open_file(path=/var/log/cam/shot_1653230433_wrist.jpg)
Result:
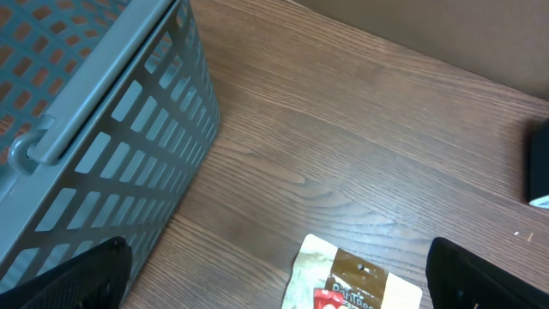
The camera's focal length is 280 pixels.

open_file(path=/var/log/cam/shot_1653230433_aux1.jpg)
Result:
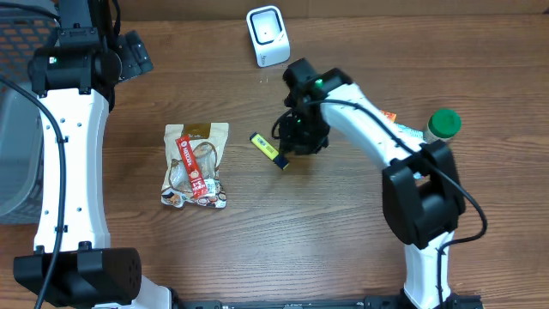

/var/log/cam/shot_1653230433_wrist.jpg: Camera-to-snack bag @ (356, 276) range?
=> The depth is 347 millimeters.
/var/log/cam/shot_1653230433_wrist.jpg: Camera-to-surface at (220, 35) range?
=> Approximately 451 millimeters.
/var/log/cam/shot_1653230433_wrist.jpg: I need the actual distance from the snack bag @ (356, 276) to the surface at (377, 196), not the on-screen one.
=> Roughly 109 millimeters in a straight line.
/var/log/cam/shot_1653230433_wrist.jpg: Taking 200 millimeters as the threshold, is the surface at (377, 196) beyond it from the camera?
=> yes
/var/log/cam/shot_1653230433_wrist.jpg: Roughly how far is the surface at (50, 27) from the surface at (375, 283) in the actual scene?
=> They're about 493 millimeters apart.
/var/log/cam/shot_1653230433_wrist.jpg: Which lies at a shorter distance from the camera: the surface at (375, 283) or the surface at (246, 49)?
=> That would be the surface at (375, 283).
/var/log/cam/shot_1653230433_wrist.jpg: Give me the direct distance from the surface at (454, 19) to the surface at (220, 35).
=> Around 335 millimeters.
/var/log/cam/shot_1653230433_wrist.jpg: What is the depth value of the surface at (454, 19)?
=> Somewhere near 360 millimeters.
